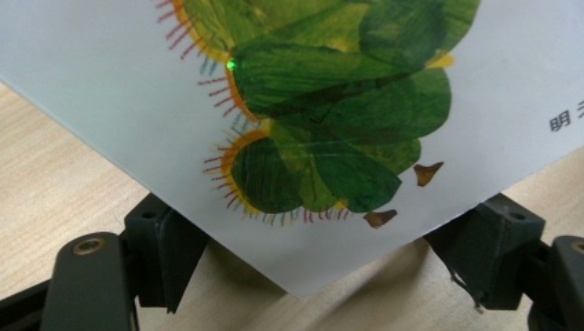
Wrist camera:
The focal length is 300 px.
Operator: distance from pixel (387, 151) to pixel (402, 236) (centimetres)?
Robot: 2.6
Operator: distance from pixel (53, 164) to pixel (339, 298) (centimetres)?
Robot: 11.7
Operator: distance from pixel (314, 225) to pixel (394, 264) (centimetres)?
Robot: 4.8
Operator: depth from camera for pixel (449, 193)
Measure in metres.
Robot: 0.068
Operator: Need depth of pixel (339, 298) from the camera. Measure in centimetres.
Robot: 9.7
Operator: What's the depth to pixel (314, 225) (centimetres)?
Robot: 6.8
